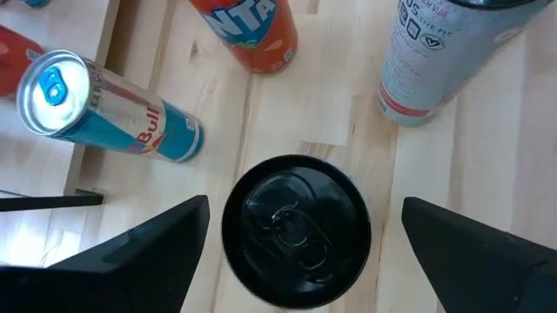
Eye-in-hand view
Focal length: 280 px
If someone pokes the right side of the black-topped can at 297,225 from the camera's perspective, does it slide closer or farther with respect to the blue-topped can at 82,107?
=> closer
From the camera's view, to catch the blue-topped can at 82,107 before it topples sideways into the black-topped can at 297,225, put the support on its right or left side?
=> right
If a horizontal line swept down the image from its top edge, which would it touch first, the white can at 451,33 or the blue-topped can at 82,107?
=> the white can
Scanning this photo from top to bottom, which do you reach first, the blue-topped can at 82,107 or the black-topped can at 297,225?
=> the blue-topped can
